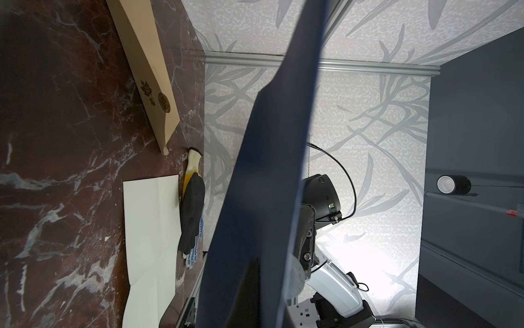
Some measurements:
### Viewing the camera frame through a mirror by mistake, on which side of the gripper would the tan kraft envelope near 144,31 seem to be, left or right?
right

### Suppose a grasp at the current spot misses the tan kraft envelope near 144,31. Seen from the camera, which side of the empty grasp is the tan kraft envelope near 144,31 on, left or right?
left

